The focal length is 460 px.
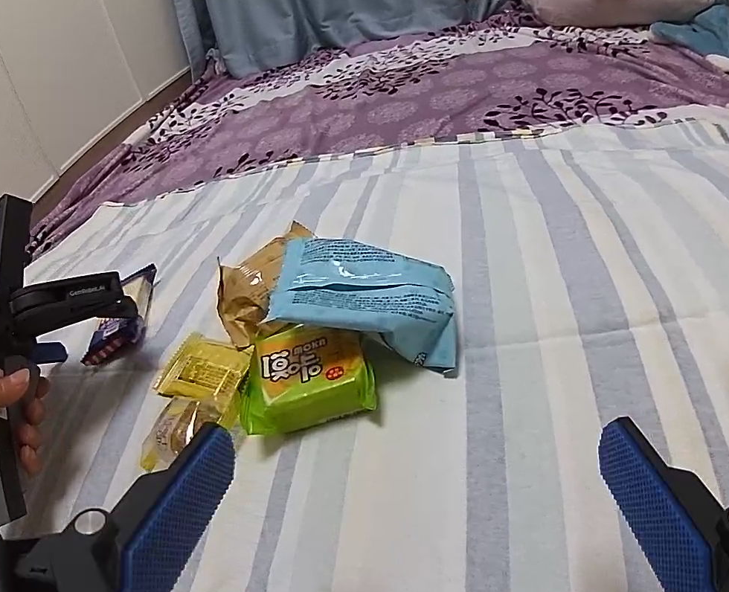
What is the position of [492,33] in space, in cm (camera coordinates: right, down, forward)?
(34.2, -74.7, 110.6)

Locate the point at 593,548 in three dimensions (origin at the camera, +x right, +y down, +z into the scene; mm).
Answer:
(88, 102, 145)

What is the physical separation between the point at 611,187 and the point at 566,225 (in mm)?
80

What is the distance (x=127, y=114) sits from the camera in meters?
1.154

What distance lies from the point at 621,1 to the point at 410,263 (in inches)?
46.55

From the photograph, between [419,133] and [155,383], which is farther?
[419,133]

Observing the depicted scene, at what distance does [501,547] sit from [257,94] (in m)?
1.269

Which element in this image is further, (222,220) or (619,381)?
(222,220)

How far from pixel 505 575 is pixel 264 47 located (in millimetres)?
1572

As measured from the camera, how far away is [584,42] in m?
0.877

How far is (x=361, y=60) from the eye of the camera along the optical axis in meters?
1.157

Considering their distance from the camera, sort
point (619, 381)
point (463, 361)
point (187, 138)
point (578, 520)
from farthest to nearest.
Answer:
point (187, 138), point (463, 361), point (619, 381), point (578, 520)

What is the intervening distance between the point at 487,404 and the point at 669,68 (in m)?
0.909

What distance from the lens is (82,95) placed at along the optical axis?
971 mm

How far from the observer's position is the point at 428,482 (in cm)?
19.4

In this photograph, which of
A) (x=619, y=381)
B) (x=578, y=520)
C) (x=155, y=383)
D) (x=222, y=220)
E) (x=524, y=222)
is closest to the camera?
(x=578, y=520)

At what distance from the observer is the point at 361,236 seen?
1.238ft

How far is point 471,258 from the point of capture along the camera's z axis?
0.313 meters

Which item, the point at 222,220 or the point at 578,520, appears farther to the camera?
the point at 222,220

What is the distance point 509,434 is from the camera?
7.86 inches

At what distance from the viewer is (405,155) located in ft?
2.104

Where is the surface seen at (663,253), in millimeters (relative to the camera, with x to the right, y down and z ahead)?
(196, -28, 255)

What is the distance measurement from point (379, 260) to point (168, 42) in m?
1.494
